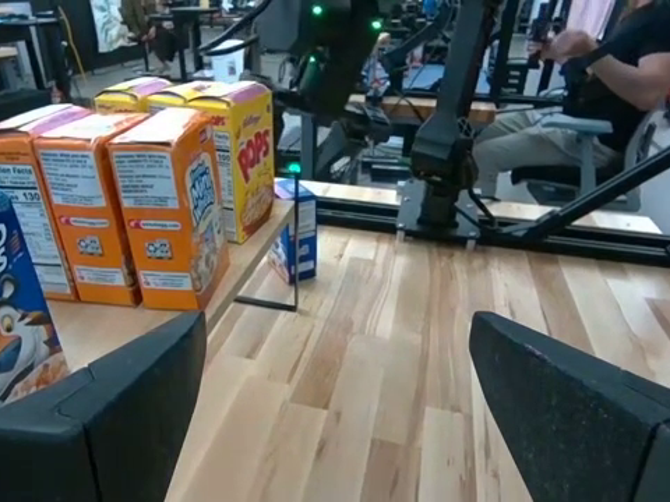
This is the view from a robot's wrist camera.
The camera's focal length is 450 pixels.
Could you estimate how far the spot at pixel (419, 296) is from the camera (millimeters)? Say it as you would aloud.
Six hundred one millimetres
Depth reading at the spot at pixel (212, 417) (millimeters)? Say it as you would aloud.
Four hundred fourteen millimetres
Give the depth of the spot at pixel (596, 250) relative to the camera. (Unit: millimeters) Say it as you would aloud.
Seven hundred millimetres
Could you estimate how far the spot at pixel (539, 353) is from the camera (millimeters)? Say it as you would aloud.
Eighty-five millimetres
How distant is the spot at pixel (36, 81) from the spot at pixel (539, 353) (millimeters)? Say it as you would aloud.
Four thousand four hundred seven millimetres
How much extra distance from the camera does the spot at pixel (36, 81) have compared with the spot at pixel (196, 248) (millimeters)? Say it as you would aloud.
Three thousand one hundred eighty-one millimetres
